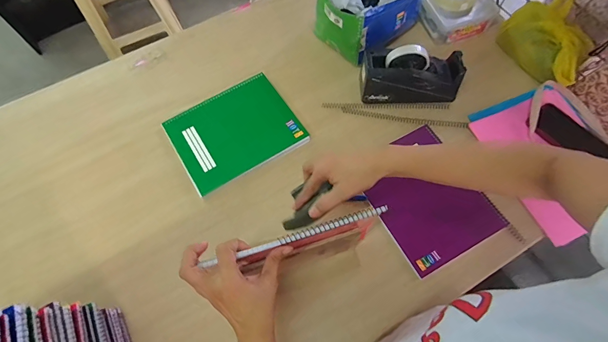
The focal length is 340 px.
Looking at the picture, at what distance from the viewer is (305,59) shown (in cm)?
82.2

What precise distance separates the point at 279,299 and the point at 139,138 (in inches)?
18.15

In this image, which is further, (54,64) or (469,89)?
(54,64)

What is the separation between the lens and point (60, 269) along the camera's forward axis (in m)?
0.60

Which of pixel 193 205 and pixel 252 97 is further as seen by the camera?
pixel 252 97

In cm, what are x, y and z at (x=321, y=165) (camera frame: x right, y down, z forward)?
(2.2, -0.8, 44.1)

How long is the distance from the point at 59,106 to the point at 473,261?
3.188 feet

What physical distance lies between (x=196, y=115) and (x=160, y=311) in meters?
0.40

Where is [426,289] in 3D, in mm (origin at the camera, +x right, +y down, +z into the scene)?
(213, 207, 590)

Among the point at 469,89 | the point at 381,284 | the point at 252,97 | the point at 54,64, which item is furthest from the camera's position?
the point at 54,64

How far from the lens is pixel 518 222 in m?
0.64

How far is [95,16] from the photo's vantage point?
74.69 inches

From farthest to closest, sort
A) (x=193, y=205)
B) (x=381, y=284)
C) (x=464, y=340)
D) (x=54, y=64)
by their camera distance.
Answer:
(x=54, y=64)
(x=193, y=205)
(x=381, y=284)
(x=464, y=340)

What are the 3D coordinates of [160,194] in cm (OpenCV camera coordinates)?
(-28.9, 4.7, 68.2)

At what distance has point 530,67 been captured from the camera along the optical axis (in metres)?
0.79

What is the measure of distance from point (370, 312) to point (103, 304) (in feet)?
1.50

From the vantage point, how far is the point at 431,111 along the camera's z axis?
0.76 metres

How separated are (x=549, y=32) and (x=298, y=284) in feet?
2.45

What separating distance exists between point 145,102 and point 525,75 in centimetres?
90.9

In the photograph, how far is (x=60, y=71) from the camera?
2.21 m

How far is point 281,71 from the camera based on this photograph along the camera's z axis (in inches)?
31.91

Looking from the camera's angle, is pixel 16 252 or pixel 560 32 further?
pixel 560 32

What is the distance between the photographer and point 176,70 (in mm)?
813
